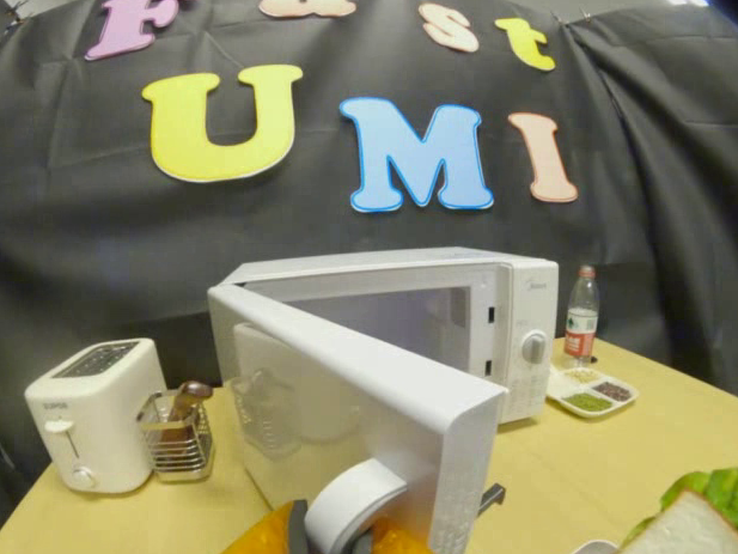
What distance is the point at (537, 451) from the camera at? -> 44.2cm
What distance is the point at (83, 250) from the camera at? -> 60.7cm
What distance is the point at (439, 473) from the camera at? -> 10.0cm
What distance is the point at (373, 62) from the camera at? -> 81.7cm
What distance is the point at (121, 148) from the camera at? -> 63.5cm
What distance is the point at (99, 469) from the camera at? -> 32.3cm
